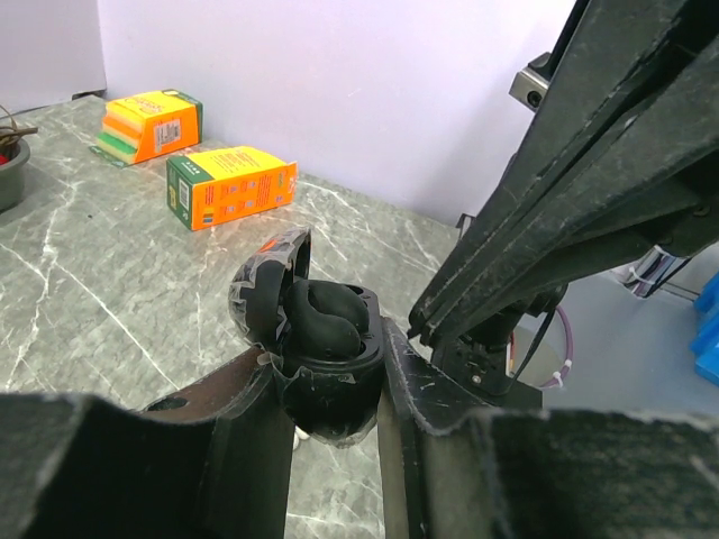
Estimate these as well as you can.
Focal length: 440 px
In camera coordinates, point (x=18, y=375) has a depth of 36.2 cm.
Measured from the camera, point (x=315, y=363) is 9.9 cm away.
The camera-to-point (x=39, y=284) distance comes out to 43.8 cm.
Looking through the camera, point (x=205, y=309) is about 46.5 cm away.
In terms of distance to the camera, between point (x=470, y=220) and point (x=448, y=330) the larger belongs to point (x=470, y=220).
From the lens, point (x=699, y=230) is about 12.1 cm away.
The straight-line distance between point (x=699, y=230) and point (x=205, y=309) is 43.3 cm.
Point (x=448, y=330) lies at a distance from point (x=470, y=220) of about 67.6 cm.
